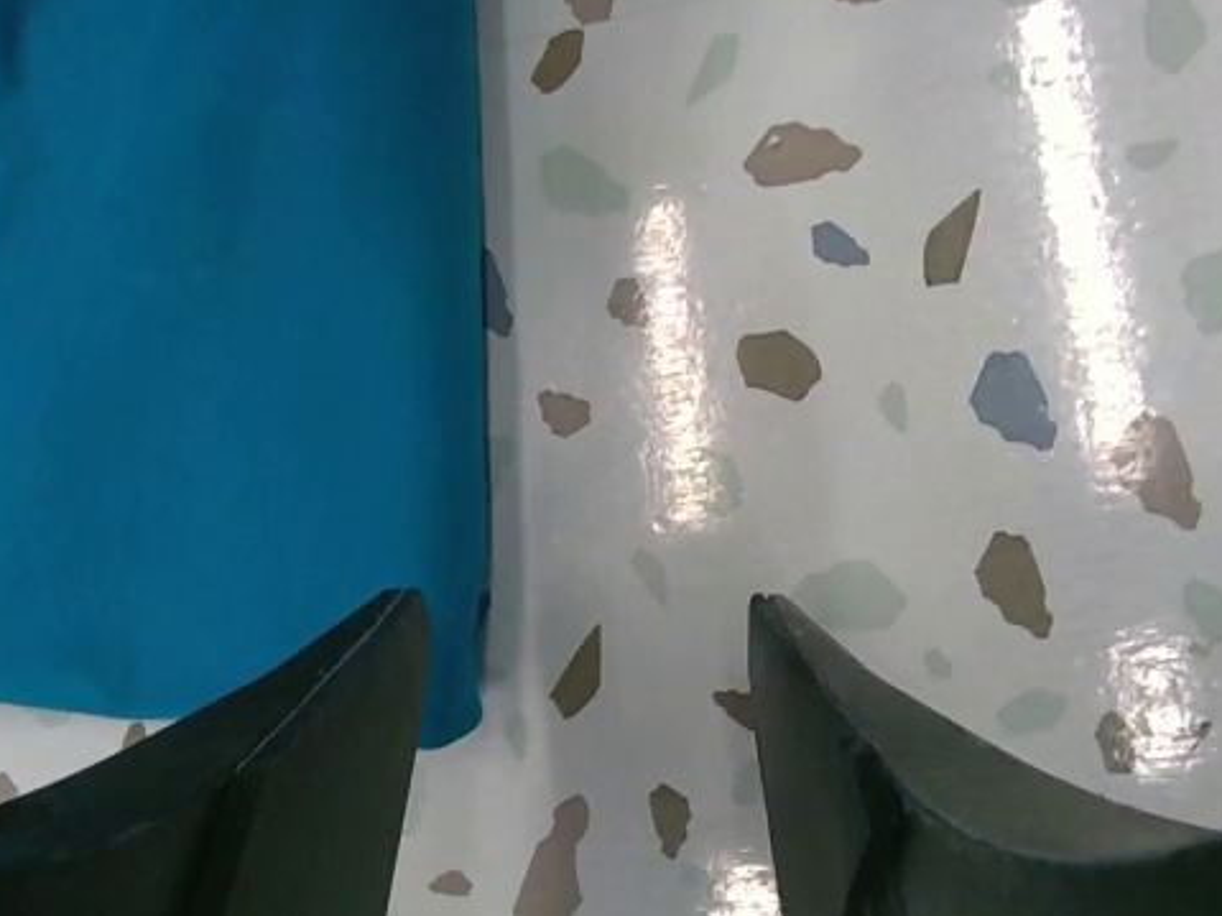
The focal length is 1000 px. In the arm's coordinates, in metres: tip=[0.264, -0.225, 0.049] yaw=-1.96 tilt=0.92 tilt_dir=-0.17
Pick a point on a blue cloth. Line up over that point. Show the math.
Blue cloth: at (146, 230)
Going straight down, the gripper lands at: (655, 588)
Error right in the picture ≈ -0.104 m
Error up in the picture ≈ 0.071 m
Picture right, in the arm's axes = (cos(yaw), sin(yaw)) = (cos(-1.96), sin(-1.96)) = (-0.379, -0.925)
Picture up, in the arm's axes = (-sin(yaw), cos(yaw)) = (0.925, -0.379)
Move = error right * picture right + error up * picture up = -0.104 * (-0.379, -0.925) + 0.071 * (0.925, -0.379) = (0.105, 0.069) m
Goal = tip + move = (0.264, -0.225) + (0.105, 0.069) = (0.369, -0.156) m
Distance to move = sqrt(0.105^2 + 0.069^2) = 0.126 m
Lined up to begin with (within 0.02 m)? 0.126 >= 0.02, so no
